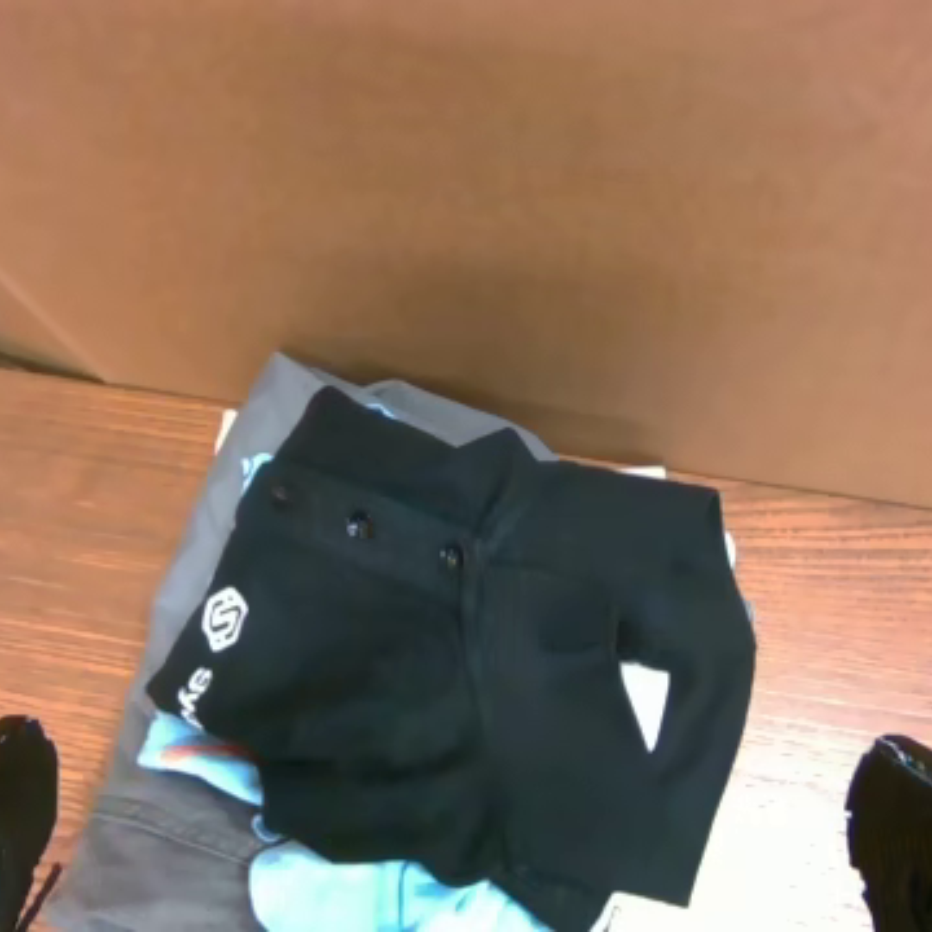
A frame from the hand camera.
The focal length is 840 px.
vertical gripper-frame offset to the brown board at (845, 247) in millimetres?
up: 12 millimetres
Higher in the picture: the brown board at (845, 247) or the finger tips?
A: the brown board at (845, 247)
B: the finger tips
A
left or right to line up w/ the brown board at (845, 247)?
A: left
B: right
B
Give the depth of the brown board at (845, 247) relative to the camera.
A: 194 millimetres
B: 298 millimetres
B
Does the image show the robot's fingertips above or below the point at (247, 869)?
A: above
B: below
A
